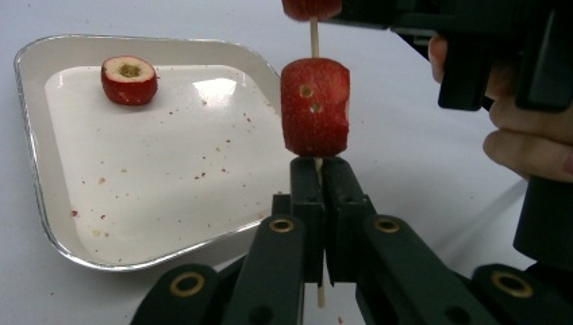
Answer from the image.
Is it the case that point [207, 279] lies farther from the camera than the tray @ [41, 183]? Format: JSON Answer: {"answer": false}
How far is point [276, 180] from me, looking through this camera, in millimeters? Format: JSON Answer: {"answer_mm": 178}
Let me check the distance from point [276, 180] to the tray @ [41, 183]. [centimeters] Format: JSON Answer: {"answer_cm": 11.0}
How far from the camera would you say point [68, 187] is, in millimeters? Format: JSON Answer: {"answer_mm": 131}
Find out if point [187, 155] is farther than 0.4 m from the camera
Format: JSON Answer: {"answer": false}
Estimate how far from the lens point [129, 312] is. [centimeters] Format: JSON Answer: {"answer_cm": 11.2}
